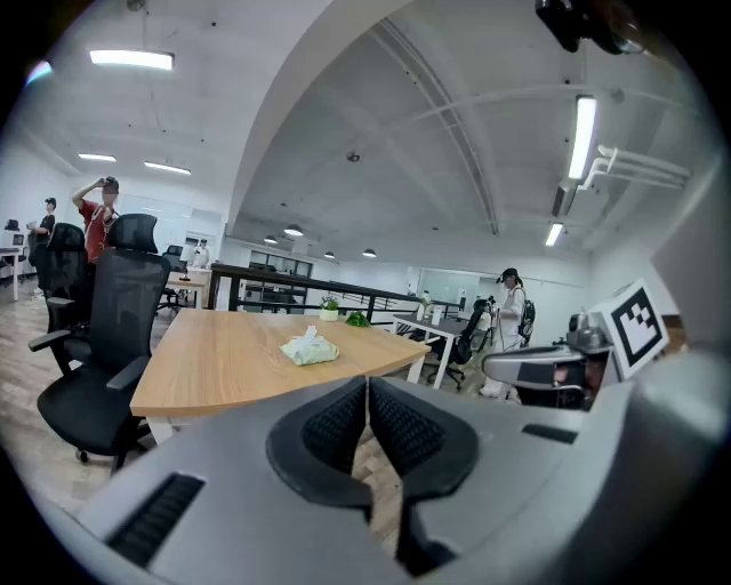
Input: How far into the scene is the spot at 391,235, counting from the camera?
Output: Around 5.73 m
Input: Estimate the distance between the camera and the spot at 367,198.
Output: Around 4.30 m
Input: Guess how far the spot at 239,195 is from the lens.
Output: Around 2.35 m
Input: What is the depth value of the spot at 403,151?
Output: Around 2.54 m
